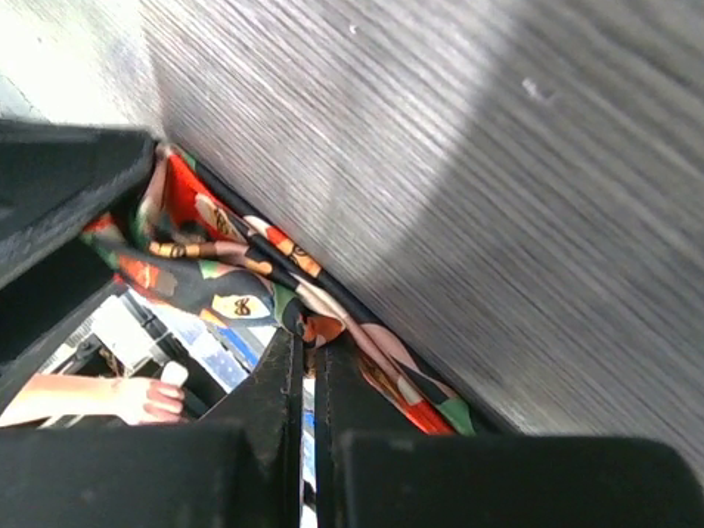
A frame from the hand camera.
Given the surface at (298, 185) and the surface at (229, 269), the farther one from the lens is the surface at (229, 269).
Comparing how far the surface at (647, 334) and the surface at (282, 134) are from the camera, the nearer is the surface at (647, 334).
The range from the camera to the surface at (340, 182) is 94mm.
